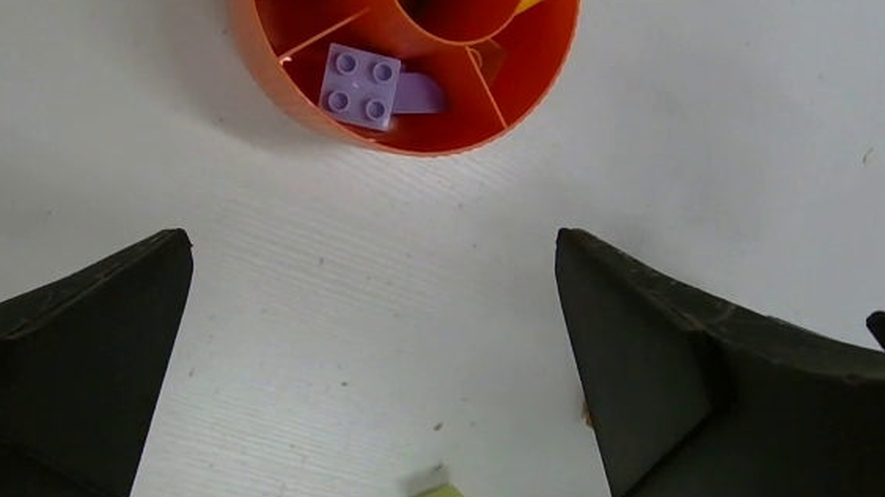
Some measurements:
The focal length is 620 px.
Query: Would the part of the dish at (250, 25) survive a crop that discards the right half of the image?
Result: Yes
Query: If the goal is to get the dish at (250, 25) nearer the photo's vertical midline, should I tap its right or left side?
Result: Left
